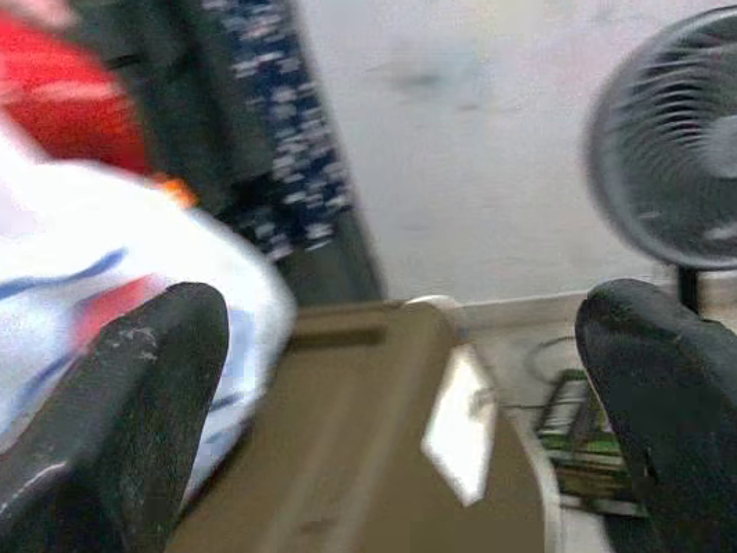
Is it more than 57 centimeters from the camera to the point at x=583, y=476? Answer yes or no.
Yes.
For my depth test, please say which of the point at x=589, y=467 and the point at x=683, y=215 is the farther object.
Looks like the point at x=589, y=467.
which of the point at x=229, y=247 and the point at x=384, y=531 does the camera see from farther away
That would be the point at x=229, y=247.
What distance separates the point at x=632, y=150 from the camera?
It's 56.9 centimeters away.
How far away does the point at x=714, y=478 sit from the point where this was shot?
Depth: 6.5 centimeters.
